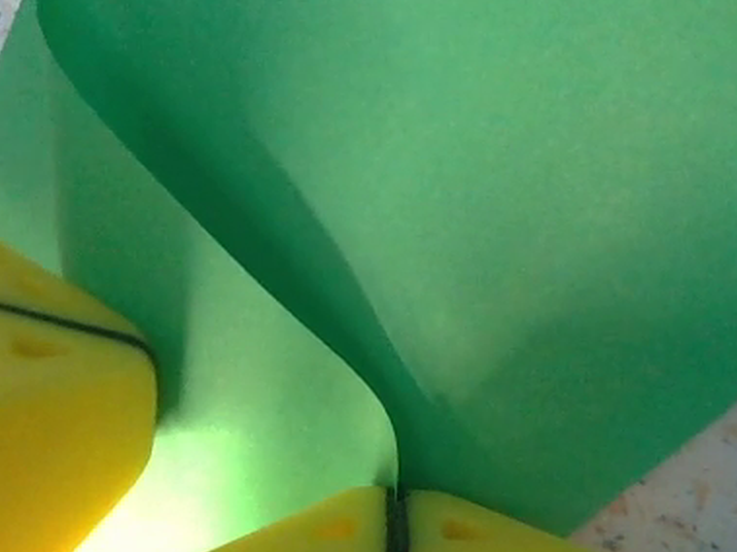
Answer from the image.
Q: What distance is the spot at pixel (366, 442) from the camera at, in cm?
A: Roughly 9.2 centimeters.
Q: I need the actual distance from the spot at pixel (265, 414) to the spot at pixel (557, 321), not the on-screen one. Measure in cm.
A: Roughly 3.9 centimeters.
Q: If you measured from the camera, would the spot at pixel (158, 411) or the spot at pixel (607, 461) be closer?
A: The spot at pixel (607, 461).
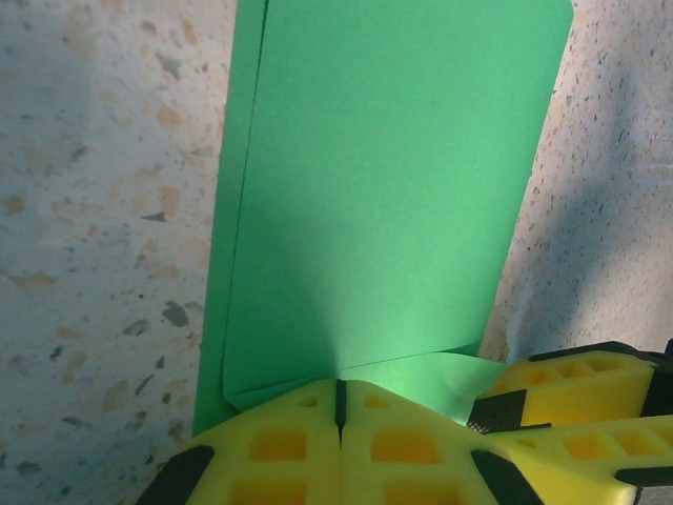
Q: What distance is the spot at pixel (318, 85) from the camera at, in cm?
A: Roughly 7.0 centimeters.
Q: I need the actual distance from the spot at pixel (364, 423) to the spot at pixel (405, 86), not the on-screen one. Measure in cm.
A: Roughly 6.5 centimeters.
Q: If you measured from the camera, would the spot at pixel (457, 244) or the spot at pixel (405, 86) be closer?
A: The spot at pixel (405, 86).
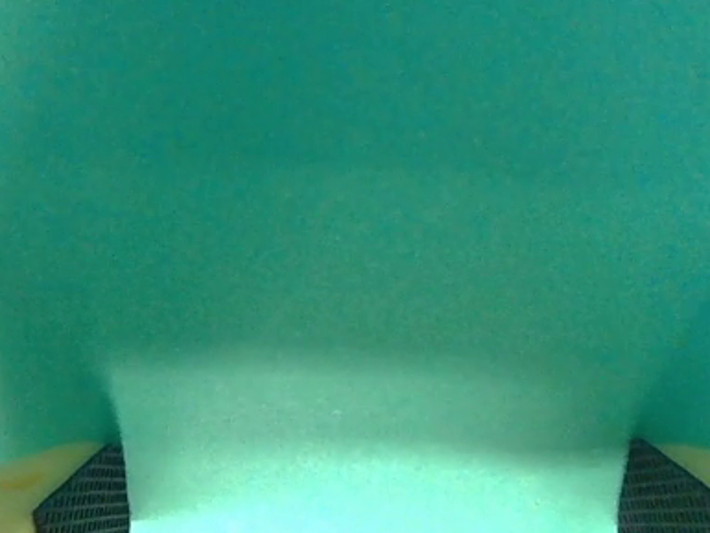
Q: What distance is the spot at pixel (259, 47) from the camera at, in cm?
A: Roughly 7.2 centimeters.
Q: I need the actual distance from the spot at pixel (539, 111) to the spot at pixel (589, 445), not the on-screen one. Measure in cm.
A: Roughly 4.3 centimeters.
